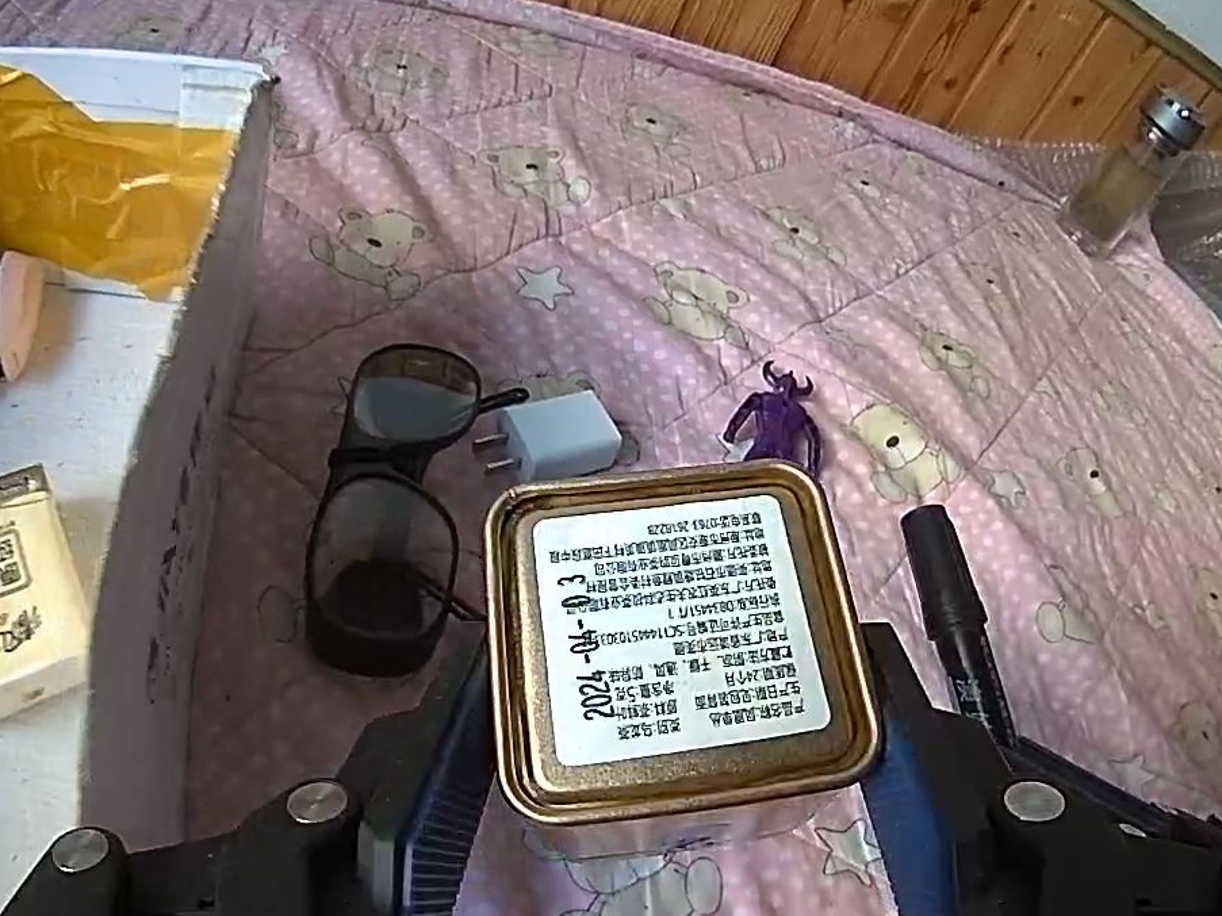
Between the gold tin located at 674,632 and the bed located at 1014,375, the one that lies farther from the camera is the bed.
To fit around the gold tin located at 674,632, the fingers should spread 46 mm.
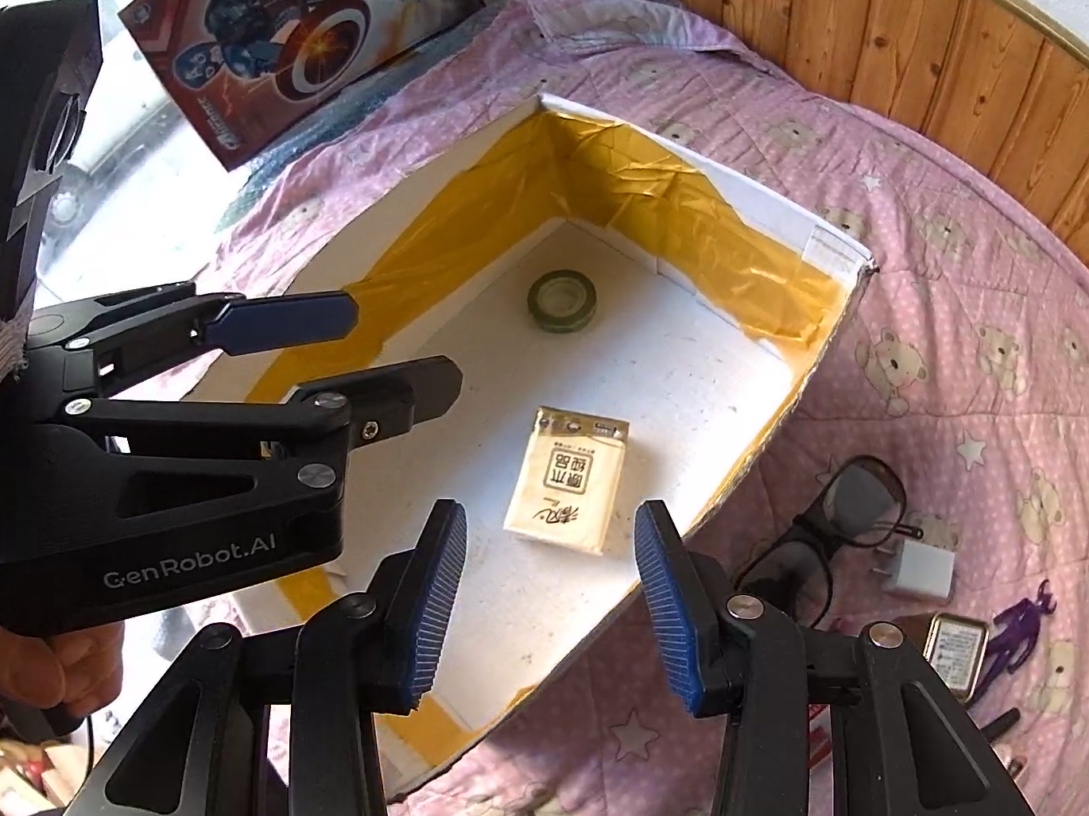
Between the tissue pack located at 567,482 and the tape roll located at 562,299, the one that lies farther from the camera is the tape roll.
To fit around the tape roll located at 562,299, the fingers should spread 48 mm.
